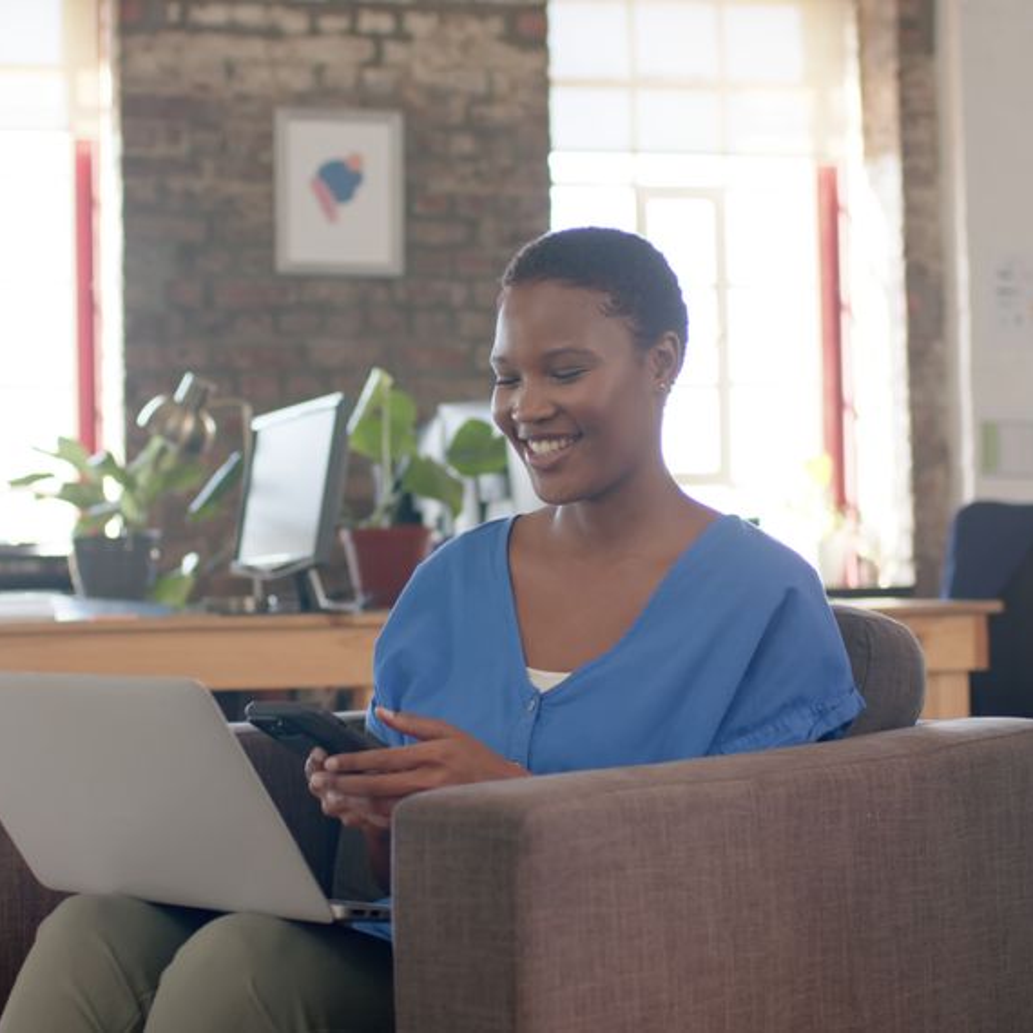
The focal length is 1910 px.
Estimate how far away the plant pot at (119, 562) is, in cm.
427.7
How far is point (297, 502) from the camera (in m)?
3.47
